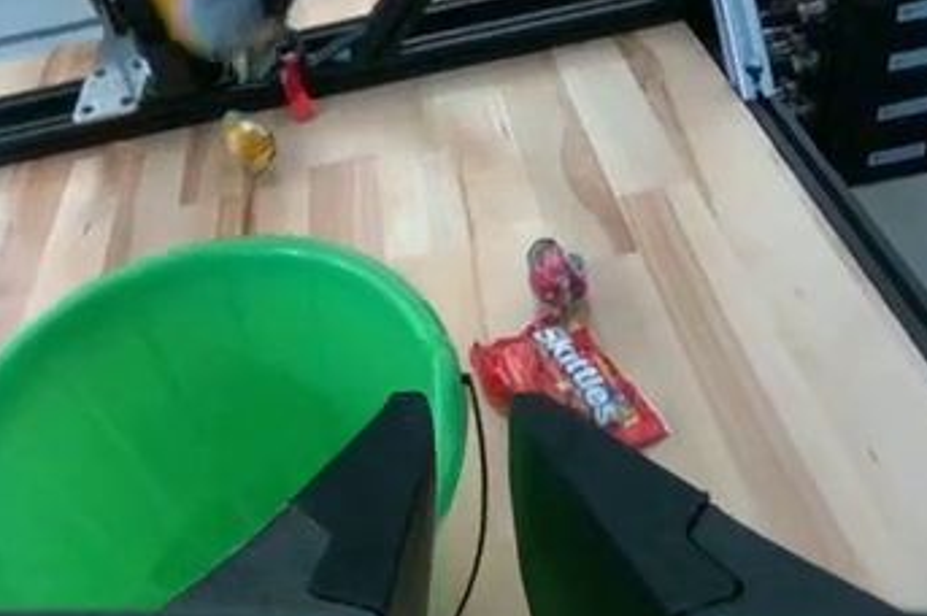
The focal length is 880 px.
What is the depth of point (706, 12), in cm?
58.8
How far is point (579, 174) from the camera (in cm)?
51.3
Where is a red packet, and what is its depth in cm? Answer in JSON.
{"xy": [577, 379], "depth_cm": 39.0}
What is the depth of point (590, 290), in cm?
44.5
